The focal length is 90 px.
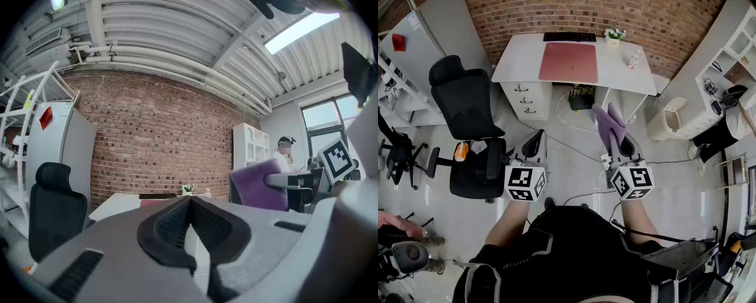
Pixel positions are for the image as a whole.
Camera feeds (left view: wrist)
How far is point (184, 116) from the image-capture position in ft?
4.470

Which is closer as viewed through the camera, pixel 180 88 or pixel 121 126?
pixel 121 126

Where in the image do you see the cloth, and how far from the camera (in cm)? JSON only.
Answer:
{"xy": [256, 188], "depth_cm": 19.1}

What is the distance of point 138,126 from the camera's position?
3.608 ft

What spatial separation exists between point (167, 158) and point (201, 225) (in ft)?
3.842

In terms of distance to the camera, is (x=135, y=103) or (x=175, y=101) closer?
(x=135, y=103)

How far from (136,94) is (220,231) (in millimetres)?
1559

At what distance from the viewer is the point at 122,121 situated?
3.342ft

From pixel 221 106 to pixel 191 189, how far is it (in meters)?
1.612

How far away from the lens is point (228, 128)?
171.3cm

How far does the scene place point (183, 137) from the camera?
1330mm

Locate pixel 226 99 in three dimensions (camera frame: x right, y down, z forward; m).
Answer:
(0.783, -1.101, 1.787)

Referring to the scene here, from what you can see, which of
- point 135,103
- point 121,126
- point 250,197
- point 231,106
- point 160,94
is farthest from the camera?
point 231,106

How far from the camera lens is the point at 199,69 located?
3.642 ft

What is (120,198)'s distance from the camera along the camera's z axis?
31.48 inches

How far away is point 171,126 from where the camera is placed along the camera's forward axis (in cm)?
126.9

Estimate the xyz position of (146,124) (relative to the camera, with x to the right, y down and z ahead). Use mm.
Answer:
(-551, -345, 1141)

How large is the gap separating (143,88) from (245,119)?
87.33 inches
